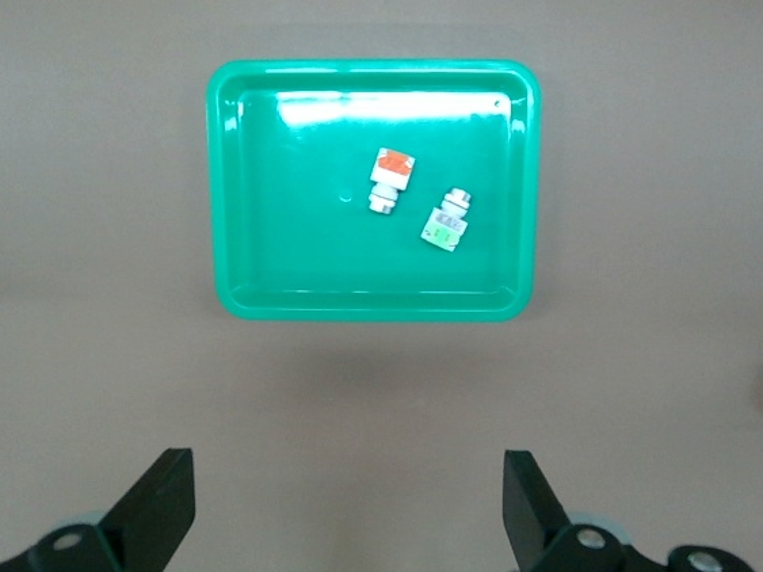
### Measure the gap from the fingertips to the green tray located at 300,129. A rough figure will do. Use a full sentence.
The green tray located at 300,129 is located 0.44 m from the end effector's fingertips.

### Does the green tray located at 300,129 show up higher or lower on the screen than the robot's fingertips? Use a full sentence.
In the shot, the green tray located at 300,129 appears higher than the robot's fingertips.

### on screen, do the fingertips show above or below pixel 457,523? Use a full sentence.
In the picture, the fingertips are above pixel 457,523.

